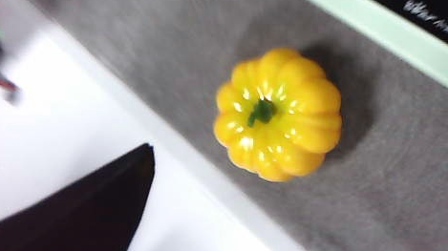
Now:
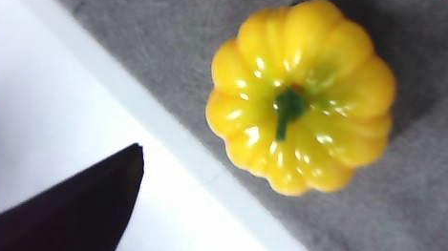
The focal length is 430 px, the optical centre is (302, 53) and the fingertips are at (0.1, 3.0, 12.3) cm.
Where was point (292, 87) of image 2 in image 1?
[264, 100]
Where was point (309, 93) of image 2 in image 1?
[275, 102]
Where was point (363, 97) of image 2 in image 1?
[311, 101]
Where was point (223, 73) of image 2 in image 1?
[224, 101]
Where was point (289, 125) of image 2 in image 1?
[265, 126]
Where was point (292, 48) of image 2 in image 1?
[262, 75]
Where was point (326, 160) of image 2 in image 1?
[292, 149]
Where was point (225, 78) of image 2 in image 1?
[226, 104]
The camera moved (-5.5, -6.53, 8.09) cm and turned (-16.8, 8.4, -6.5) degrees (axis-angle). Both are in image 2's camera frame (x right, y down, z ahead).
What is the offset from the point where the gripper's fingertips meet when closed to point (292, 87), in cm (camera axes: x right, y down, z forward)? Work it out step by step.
Same point in image 1: (264, 100)
Lens distortion: small
With the camera's turn undone = (264, 100) rotated by (16.8, -8.4, 6.5) degrees = (200, -36)
Shift in y = -36 − 87 = -123 px
Pixels from centre = -36 − 53 = -89 px
Depth = (focal length × move down − pixels from centre × move ahead) / shift = (430 × (-6.53) − (-89) × 8.09) / (-123) = (-2807.9 − (-720.01)) / (-123) = -2087.89 / (-123) = 17.0 cm
Right of the camera = (x − centre x) × depth / focal length = (292 − 302) × 17.0 / 430 = -0.4 cm
Down from the camera = (y − centre y) × depth / focal length = (87 − 53) × 17.0 / 430 = 1.3 cm
Offset = (right, down, depth) − fingertips = (-0.4, 1.3, 17.0) − (0.1, 3.0, 12.3) = (-0.5, -1.7, 4.7) cm
Between the fingers? no
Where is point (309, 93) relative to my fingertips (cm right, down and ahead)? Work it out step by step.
Same point in image 1: (275, 102)
Lens distortion: small
With the camera's turn undone = (275, 102) rotated by (16.8, -8.4, 6.5) degrees = (211, -33)
Shift in y = -33 − 93 = -126 px
Pixels from centre = -33 − 53 = -86 px
Depth = (focal length × move down − pixels from centre × move ahead) / shift = (430 × (-6.53) − (-86) × 8.09) / (-126) = (-2807.9 − (-695.74)) / (-126) = -2112.16 / (-126) = 16.8 cm
Right of the camera = (x − centre x) × depth / focal length = (309 − 302) × 16.8 / 430 = 0.3 cm
Down from the camera = (y − centre y) × depth / focal length = (93 − 53) × 16.8 / 430 = 1.6 cm
Offset = (right, down, depth) − fingertips = (0.3, 1.6, 16.8) − (0.1, 3.0, 12.3) = (0.2, -1.4, 4.5) cm
Between the fingers? no
